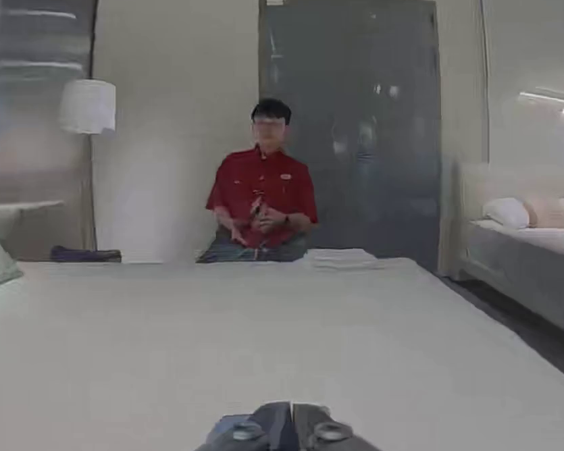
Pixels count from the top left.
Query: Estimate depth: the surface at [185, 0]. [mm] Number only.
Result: 2747
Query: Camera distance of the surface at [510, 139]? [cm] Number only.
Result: 282.2
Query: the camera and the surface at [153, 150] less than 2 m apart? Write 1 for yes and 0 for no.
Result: 0
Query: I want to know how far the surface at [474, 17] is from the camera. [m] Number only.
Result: 2.718
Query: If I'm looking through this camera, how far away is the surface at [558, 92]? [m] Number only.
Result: 2.741
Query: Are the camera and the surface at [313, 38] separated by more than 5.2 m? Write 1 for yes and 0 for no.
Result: 0
